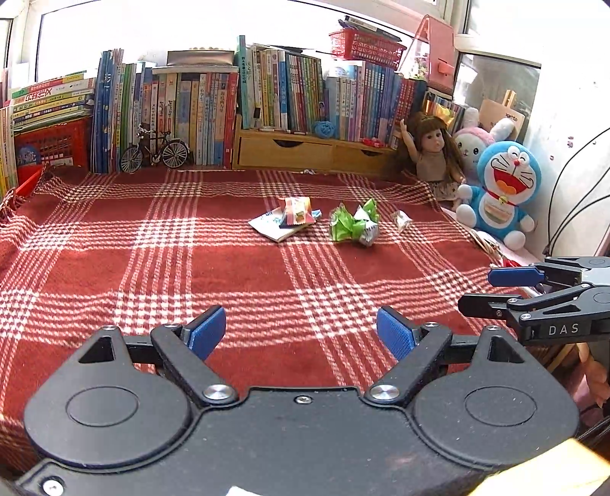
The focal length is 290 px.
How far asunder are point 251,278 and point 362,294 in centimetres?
13.6

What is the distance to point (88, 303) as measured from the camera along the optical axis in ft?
0.77

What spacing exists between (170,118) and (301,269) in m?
0.50

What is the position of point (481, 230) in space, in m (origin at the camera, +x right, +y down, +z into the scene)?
(0.439, -0.023, 0.602)

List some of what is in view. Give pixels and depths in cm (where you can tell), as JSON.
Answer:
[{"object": "small clear wrapper", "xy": [402, 219]}, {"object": "crumpled green wrapper", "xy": [353, 225], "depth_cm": 42.8}, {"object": "red plaid blanket", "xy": [214, 274], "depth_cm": 32.2}, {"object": "colourful snack packet", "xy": [298, 210], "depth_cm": 43.6}, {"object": "model bicycle", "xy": [154, 151], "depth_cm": 58.3}, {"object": "thin booklet", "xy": [272, 226], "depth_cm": 42.9}]

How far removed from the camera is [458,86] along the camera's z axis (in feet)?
2.81

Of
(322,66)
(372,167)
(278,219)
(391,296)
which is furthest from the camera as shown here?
(372,167)

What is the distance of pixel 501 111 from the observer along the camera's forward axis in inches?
24.45

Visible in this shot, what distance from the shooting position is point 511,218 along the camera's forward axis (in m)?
0.55

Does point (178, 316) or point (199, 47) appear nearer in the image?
point (178, 316)

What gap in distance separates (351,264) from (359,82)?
52.3 cm

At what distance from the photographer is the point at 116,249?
0.32 meters

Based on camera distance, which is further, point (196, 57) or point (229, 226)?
point (196, 57)

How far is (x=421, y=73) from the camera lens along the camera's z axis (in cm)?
71.0

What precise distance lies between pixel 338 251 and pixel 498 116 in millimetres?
687

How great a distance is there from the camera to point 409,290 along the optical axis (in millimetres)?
361

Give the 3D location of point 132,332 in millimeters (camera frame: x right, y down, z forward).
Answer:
(-164, 89, 228)

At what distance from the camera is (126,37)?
540 millimetres
